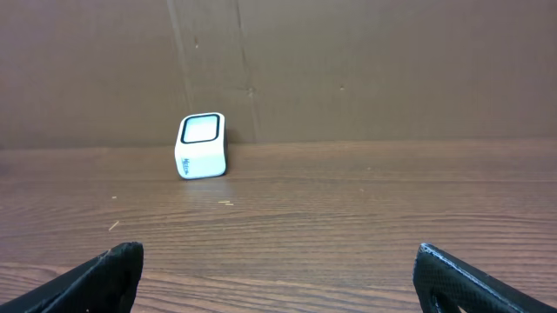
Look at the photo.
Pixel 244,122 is 49 millimeters above the table.
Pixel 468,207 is 0 millimeters above the table.
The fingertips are 185 millimeters off the table.
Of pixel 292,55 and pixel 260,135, pixel 292,55 is higher.
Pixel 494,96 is 86 millimeters above the table.
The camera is 257 millimeters above the table.
